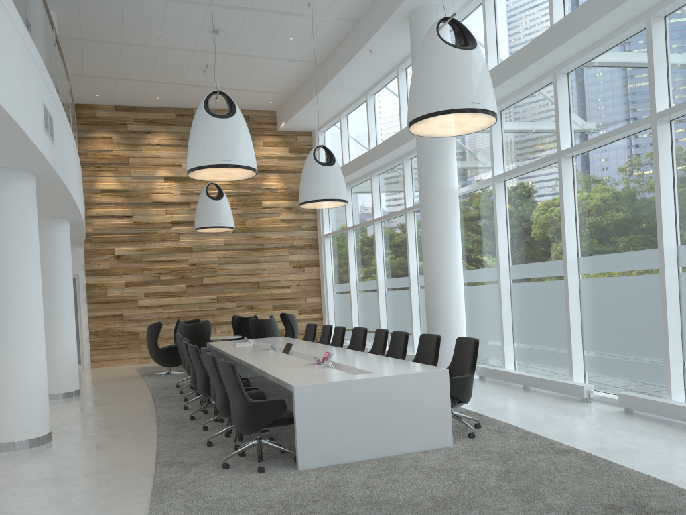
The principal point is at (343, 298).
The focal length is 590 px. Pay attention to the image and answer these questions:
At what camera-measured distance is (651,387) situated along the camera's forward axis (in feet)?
22.0

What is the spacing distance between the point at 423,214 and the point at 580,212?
2886mm

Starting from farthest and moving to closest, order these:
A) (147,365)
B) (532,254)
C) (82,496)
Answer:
(147,365)
(532,254)
(82,496)

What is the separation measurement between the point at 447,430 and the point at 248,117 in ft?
42.4

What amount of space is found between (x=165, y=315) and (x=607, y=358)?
11.4 metres

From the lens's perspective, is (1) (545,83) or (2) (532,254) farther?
(2) (532,254)

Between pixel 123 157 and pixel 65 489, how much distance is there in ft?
39.5

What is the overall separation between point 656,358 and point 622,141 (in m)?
2.53

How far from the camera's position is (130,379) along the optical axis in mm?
12241

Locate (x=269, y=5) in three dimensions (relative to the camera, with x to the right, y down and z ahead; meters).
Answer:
(-1.31, -5.21, 10.57)

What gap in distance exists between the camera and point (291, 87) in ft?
48.4

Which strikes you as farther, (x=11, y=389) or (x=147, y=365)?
(x=147, y=365)

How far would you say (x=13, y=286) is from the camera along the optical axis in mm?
6521

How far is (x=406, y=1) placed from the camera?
9562 mm

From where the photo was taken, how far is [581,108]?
297 inches

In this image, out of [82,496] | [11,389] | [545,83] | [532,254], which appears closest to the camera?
[82,496]

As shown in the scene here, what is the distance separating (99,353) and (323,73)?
8.81 metres

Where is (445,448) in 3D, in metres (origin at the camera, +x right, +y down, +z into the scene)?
(0.95, 1.39, 5.52)

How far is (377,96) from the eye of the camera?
13577 millimetres

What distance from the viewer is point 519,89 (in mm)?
8508

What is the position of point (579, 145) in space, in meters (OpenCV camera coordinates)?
(2.94, -1.90, 7.39)

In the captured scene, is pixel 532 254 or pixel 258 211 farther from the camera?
pixel 258 211

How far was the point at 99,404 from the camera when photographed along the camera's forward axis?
9.36m
